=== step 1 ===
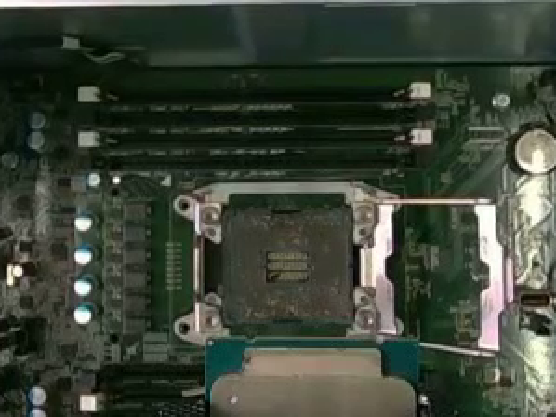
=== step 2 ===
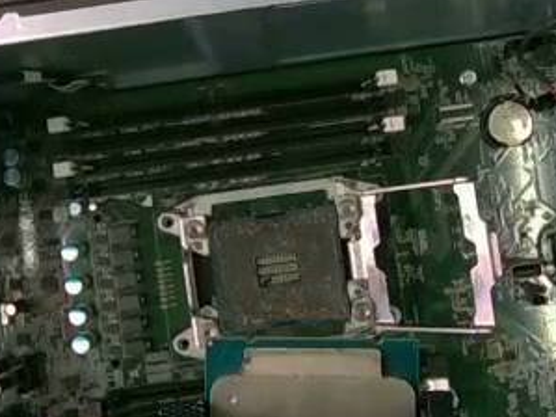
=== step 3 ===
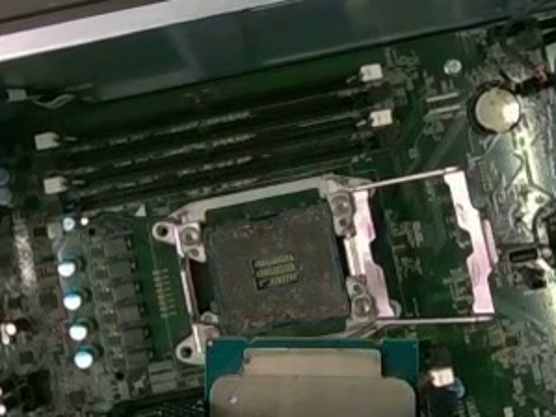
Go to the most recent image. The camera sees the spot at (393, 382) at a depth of 6.2 inches.
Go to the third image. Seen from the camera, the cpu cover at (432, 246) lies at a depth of 13.4 inches.
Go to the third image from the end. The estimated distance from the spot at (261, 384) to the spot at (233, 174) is 7.3 inches.
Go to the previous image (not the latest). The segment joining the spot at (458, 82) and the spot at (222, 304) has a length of 5.8 inches.
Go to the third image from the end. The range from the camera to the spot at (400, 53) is 12.3 inches.
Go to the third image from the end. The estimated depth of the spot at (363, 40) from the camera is 11.3 inches.
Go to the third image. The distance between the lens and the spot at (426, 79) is 13.3 inches.
